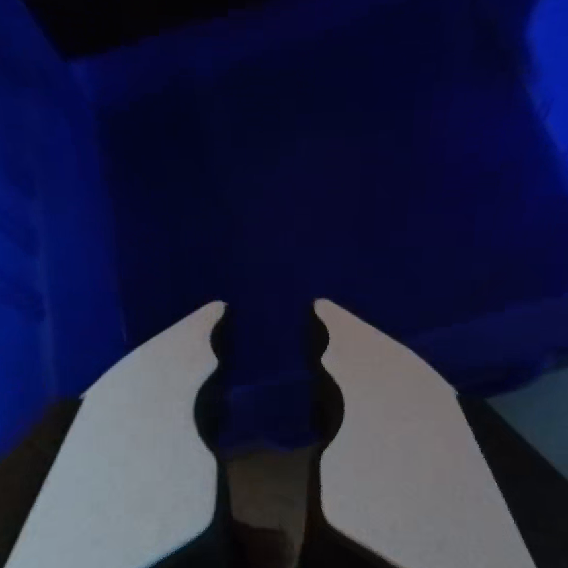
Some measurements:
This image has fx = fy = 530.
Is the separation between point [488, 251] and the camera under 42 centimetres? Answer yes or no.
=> yes
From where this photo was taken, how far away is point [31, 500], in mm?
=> 72 millimetres
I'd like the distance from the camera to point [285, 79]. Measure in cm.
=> 25.4 centimetres
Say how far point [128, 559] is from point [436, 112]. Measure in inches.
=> 8.5 inches
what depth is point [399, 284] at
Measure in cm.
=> 20.3 centimetres
